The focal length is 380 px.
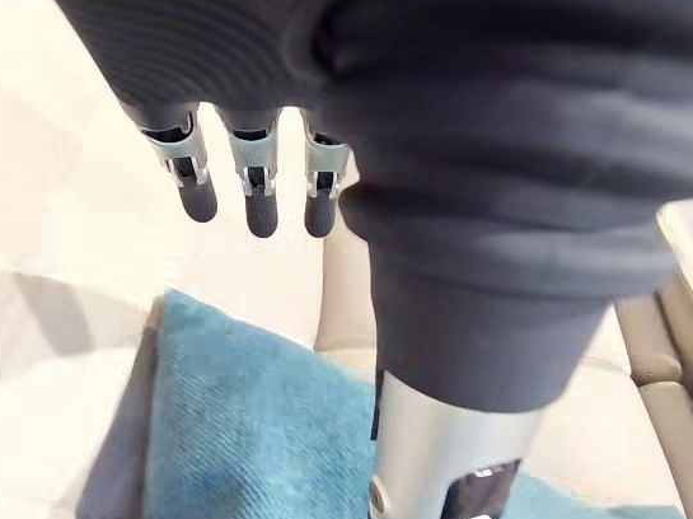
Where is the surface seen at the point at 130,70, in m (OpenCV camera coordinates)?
(-0.045, -0.039, 0.082)

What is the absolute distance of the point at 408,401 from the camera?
0.060 m

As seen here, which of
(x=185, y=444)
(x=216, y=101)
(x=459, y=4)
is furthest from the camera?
(x=185, y=444)

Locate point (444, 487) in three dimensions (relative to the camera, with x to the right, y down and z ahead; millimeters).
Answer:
(16, 38, 62)

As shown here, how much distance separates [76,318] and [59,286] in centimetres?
1.3

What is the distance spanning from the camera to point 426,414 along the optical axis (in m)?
0.058

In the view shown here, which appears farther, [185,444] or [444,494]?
[185,444]

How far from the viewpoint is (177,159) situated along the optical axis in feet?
0.435

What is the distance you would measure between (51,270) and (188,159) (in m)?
0.064

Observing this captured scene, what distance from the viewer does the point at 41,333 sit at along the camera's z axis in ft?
0.415

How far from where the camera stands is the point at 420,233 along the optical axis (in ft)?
0.164

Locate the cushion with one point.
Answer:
[238, 453]

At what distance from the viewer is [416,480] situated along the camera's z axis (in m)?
0.064

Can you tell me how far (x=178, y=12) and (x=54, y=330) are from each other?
0.119 meters

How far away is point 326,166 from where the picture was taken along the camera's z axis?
0.486ft

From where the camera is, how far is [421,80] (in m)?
0.046

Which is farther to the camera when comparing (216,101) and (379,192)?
(216,101)

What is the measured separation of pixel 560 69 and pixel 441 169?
15 mm
